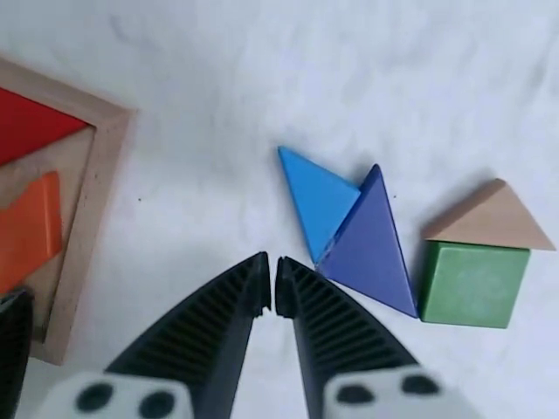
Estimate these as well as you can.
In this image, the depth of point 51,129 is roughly 5.5 inches.
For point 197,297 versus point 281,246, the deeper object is point 281,246.
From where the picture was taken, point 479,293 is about 6.0 inches away.
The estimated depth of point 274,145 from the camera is 5.7 inches.
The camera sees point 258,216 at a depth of 6.1 inches.
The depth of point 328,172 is 5.5 inches.
